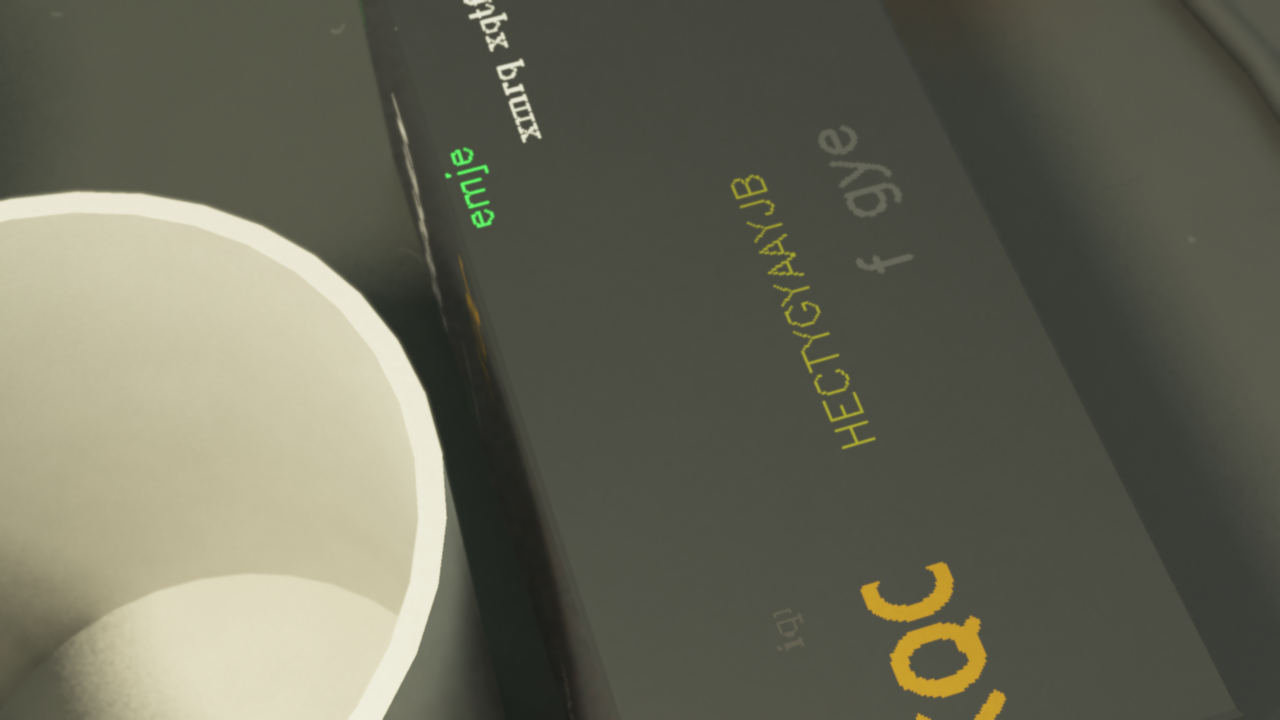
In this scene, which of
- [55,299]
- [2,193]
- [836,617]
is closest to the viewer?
[836,617]

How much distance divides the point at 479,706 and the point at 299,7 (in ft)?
0.630

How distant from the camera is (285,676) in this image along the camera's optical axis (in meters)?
0.305

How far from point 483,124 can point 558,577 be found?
0.060m

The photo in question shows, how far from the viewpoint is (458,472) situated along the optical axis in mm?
328

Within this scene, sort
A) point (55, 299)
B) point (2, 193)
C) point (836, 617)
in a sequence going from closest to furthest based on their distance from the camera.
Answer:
1. point (836, 617)
2. point (55, 299)
3. point (2, 193)

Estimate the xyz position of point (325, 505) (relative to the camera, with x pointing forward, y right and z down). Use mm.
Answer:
(285, -47, 22)

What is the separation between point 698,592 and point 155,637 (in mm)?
131

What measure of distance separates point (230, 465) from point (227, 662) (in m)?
0.042

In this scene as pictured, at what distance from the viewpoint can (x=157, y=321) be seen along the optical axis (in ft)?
0.813

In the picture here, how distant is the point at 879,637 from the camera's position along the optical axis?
0.683 ft

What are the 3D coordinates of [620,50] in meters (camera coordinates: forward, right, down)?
(0.252, -0.003, -0.041)

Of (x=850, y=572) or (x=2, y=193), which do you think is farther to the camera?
(x=2, y=193)

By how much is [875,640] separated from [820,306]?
0.143ft

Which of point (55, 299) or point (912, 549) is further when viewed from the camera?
point (55, 299)

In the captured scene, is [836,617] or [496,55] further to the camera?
[496,55]

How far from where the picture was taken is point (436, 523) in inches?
8.06

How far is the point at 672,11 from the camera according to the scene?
0.839 feet

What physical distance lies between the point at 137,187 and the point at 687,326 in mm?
169

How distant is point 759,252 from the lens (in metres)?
0.235

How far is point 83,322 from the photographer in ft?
0.812

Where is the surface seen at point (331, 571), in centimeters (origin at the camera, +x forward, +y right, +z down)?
(30.8, -5.0, 3.4)

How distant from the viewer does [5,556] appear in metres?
0.282
